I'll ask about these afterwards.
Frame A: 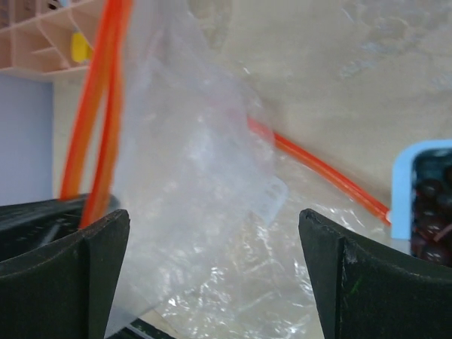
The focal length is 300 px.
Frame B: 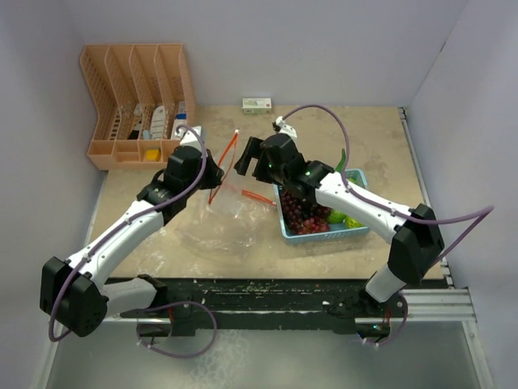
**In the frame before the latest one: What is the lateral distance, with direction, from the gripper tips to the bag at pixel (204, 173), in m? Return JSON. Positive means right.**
{"right_m": -0.013}

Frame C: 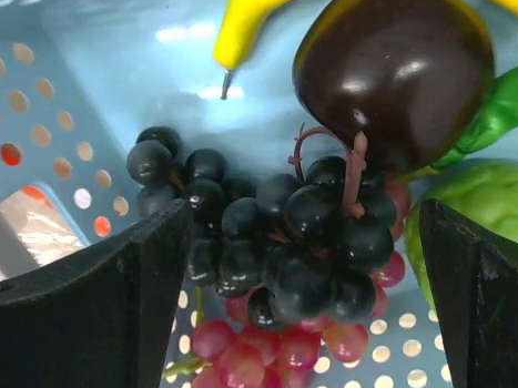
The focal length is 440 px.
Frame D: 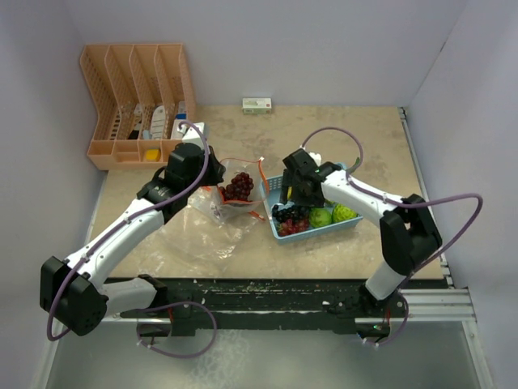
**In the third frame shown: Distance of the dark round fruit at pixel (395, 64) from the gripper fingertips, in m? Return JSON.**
{"result_m": 0.057}

